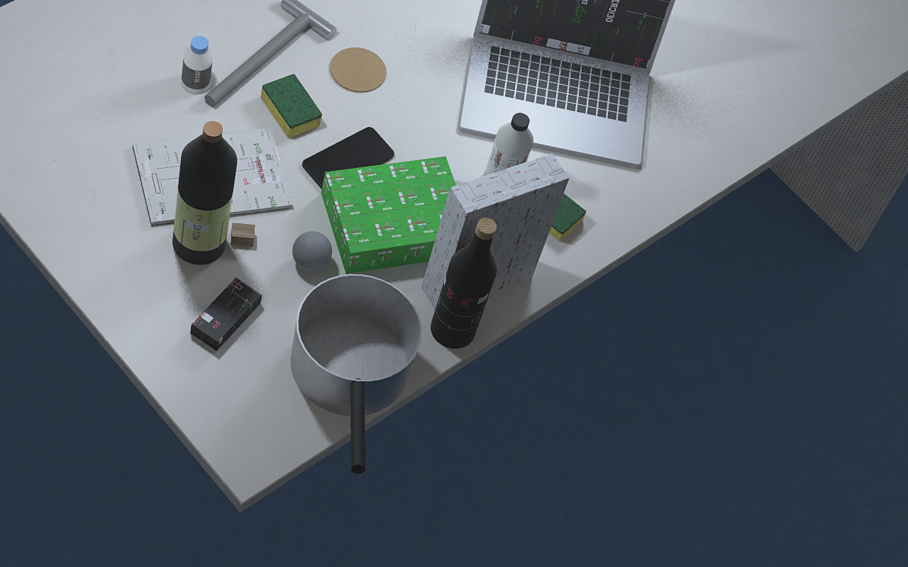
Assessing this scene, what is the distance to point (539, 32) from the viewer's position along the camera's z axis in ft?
11.965

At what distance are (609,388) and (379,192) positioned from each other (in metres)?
1.101

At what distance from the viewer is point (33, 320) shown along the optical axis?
4.139 metres

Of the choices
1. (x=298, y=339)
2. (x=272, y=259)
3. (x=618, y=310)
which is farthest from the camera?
(x=618, y=310)

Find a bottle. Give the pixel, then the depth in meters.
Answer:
(511, 144), 3.395 meters

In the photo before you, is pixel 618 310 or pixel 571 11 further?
pixel 618 310

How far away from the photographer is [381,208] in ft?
10.993

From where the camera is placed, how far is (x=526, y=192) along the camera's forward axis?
123.52 inches

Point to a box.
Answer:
[225,314]

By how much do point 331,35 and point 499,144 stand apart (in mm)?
418

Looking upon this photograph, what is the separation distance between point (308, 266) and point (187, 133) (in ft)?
1.153

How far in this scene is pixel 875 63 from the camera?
12.537 ft

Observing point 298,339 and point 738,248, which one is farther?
point 738,248

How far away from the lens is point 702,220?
4593 millimetres

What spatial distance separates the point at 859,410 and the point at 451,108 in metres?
1.336

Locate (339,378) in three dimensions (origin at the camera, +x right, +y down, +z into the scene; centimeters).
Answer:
(-17.8, 14.8, 309.8)

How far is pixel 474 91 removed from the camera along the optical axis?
141.44 inches

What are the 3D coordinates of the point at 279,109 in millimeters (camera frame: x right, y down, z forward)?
(-303, -302, 3464)

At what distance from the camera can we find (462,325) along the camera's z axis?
127.46 inches
